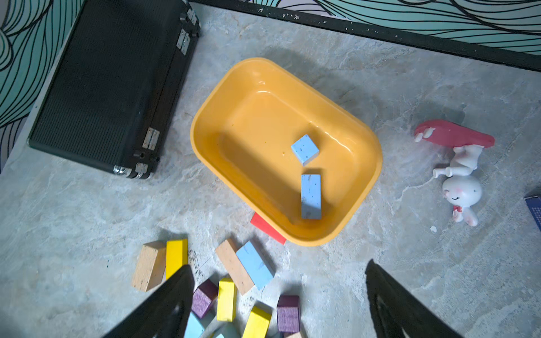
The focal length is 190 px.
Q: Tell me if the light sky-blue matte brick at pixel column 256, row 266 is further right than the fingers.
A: no
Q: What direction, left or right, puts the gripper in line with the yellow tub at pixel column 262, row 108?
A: left
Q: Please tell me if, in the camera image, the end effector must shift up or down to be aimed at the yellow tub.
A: up
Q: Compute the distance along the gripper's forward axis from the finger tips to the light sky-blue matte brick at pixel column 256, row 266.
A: around 12.6 cm
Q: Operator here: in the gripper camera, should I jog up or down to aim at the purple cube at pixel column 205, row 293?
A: down
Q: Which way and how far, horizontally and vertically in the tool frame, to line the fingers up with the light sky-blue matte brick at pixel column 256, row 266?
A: left 2.9 cm, down 15.9 cm
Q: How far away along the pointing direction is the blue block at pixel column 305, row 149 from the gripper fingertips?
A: around 19.4 cm
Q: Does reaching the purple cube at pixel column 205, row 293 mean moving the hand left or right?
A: left
